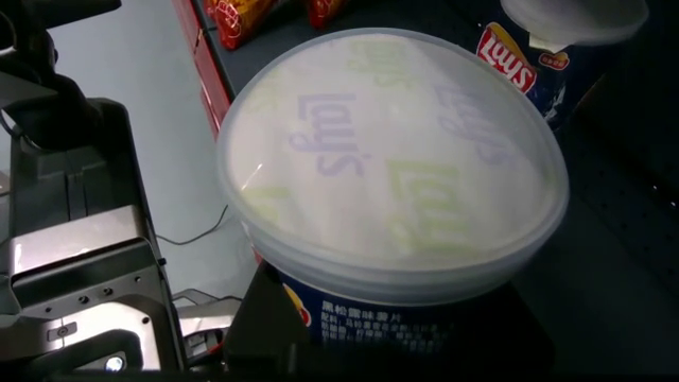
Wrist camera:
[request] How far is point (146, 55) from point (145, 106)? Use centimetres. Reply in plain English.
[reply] The 3D distance between point (146, 55) and point (145, 106) comes to 32 cm.
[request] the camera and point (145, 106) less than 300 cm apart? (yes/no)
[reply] yes
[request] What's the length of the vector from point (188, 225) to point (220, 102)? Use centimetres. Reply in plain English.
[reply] In the real scene, point (188, 225) and point (220, 102) are separated by 92 cm, point to point.
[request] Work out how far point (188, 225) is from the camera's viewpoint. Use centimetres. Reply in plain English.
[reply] Point (188, 225) has a depth from the camera of 123 cm.
